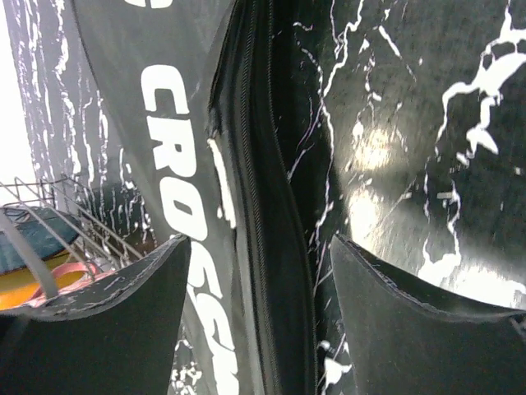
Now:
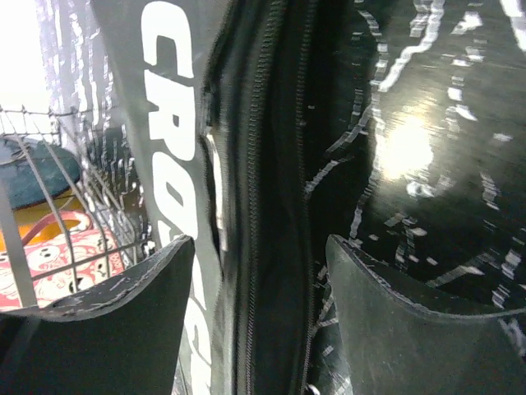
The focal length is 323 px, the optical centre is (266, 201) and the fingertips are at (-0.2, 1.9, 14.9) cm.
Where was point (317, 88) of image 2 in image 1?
[282, 101]
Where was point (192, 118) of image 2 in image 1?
[192, 142]
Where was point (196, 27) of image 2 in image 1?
[188, 76]
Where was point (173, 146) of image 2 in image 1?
[177, 169]
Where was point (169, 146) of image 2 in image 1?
[174, 169]
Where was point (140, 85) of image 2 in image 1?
[143, 130]
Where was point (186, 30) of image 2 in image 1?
[180, 81]
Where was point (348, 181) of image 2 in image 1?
[316, 161]
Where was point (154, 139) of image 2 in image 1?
[160, 168]
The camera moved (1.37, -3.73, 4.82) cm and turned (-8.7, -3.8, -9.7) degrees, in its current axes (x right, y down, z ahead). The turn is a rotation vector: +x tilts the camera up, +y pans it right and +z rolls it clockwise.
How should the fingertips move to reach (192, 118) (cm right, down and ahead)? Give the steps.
In image 1: (192, 142)
Lens distortion: small
With the camera's turn undone = (192, 142) rotated by (8.7, 3.8, 9.7) degrees = (227, 80)
Shift in y = 80 - 118 = -38 px
Pixels from centre = 80 - 201 = -121 px
Depth = (focal length × move down - pixels from centre × move ahead) / shift = (323 × (-3.73) - (-121) × 4.82) / (-38) = (-1204.79 - (-583.22)) / (-38) = -621.57 / (-38) = 16.4 cm
Right of the camera = (x - centre x) × depth / focal length = (192 - 266) × 16.4 / 323 = -3.8 cm
Down from the camera = (y - centre y) × depth / focal length = (118 - 201) × 16.4 / 323 = -4.2 cm
Offset = (right, down, depth) - fingertips = (-3.8, -4.2, 16.4) - (-0.2, 1.9, 14.9) = (-3.6, -6.1, 1.5) cm
If I closed now, would that point be between the fingertips? no
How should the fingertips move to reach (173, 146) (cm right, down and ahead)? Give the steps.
In image 1: (177, 169)
Lens distortion: small
With the camera's turn undone = (177, 169) rotated by (8.7, 3.8, 9.7) degrees = (208, 106)
Shift in y = 106 - 146 = -40 px
Pixels from centre = 106 - 201 = -95 px
Depth = (focal length × move down - pixels from centre × move ahead) / shift = (323 × (-3.73) - (-95) × 4.82) / (-40) = (-1204.79 - (-457.9)) / (-40) = -746.89 / (-40) = 18.7 cm
Right of the camera = (x - centre x) × depth / focal length = (173 - 266) × 18.7 / 323 = -5.4 cm
Down from the camera = (y - centre y) × depth / focal length = (146 - 201) × 18.7 / 323 = -3.2 cm
Offset = (right, down, depth) - fingertips = (-5.4, -3.2, 18.7) - (-0.2, 1.9, 14.9) = (-5.2, -5.1, 3.8) cm
If I closed now, would that point be between the fingertips? no
